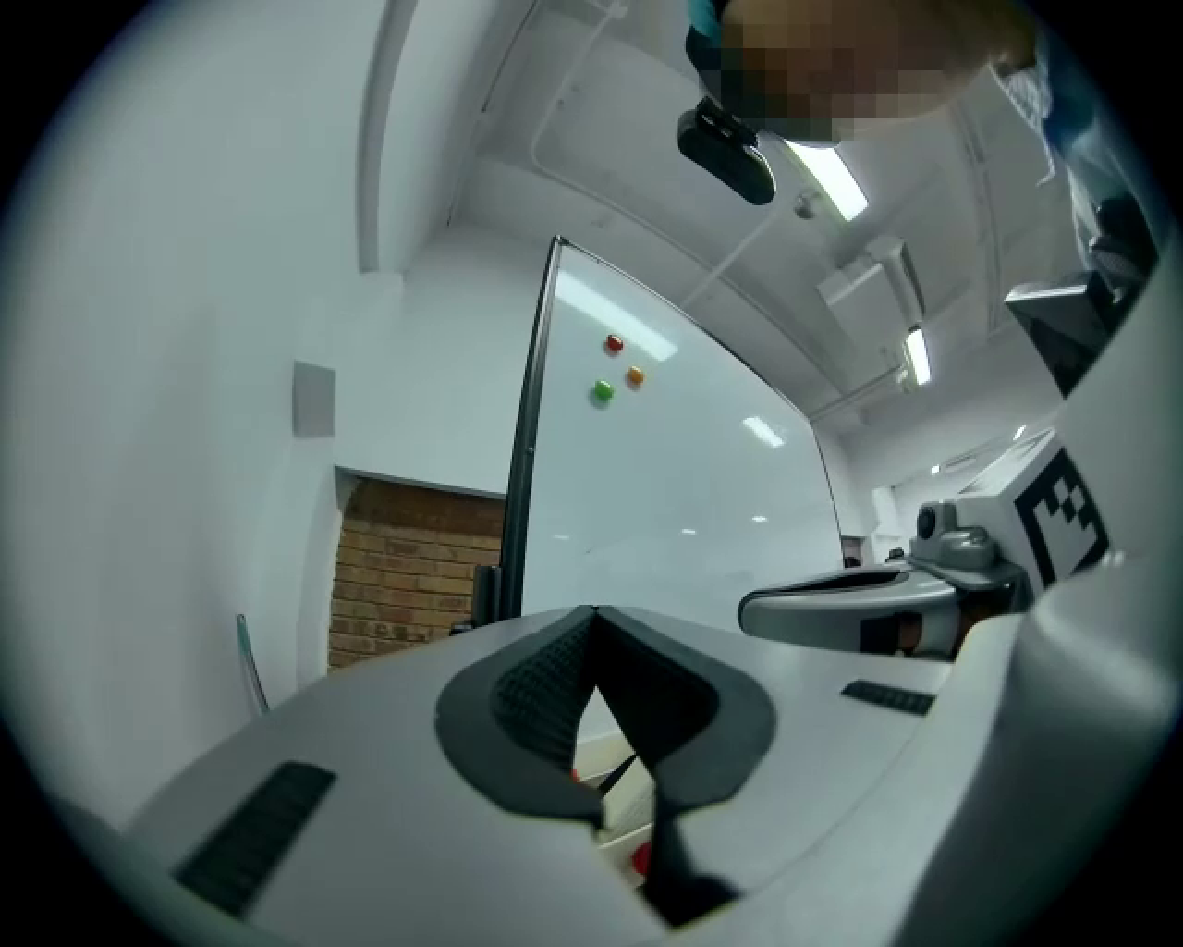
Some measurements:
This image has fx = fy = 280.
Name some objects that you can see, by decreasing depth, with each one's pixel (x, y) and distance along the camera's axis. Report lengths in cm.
ceiling light: [605, 311]; 42.3 cm
whiteboard: [670, 478]; 37.5 cm

